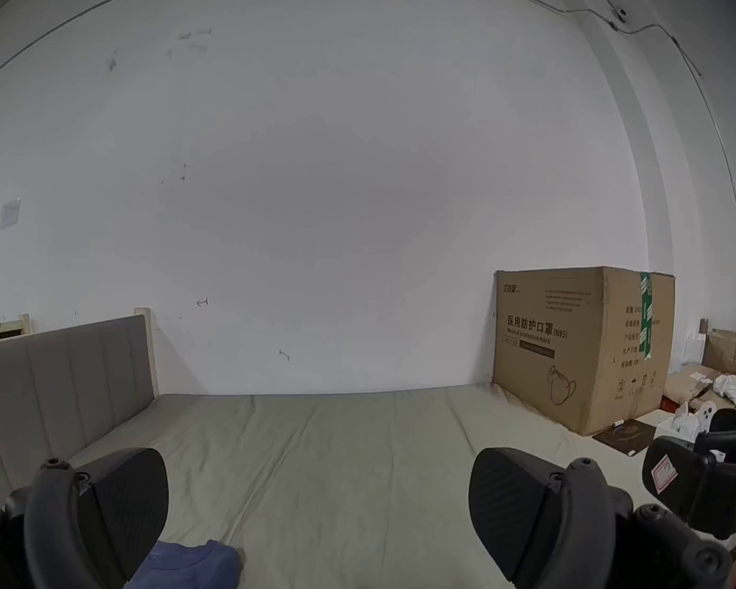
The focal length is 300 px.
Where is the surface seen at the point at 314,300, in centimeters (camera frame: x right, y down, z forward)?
(-21.1, 2.4, 116.8)

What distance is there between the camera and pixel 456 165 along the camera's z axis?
1.249 metres

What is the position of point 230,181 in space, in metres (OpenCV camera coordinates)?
(-0.548, -0.479, 1.097)

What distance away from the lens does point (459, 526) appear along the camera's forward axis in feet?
1.403

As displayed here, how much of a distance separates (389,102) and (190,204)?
0.977m

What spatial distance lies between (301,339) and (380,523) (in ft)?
2.662

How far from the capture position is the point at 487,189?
1.276 meters

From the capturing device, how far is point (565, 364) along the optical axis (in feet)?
2.781

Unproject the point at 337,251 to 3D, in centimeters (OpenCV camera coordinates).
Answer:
(-11.6, -17.2, 117.9)

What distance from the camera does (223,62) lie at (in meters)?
1.066

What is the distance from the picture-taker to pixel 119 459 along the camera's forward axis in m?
0.055

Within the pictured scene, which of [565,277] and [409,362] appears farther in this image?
[409,362]

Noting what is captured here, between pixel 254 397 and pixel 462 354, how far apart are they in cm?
90.2

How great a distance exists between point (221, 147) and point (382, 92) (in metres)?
0.758

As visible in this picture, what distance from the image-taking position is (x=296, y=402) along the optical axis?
105.4cm

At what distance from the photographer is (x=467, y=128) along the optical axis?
125.2 centimetres

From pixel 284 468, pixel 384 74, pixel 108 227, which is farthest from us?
pixel 384 74

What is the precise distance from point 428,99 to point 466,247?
2.338ft

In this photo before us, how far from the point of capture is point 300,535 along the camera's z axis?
0.399 meters

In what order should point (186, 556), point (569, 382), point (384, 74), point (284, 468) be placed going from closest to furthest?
point (186, 556) → point (284, 468) → point (569, 382) → point (384, 74)

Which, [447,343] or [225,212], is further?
[447,343]

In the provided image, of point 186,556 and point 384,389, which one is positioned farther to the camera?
point 384,389

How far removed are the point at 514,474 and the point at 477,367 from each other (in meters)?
1.339
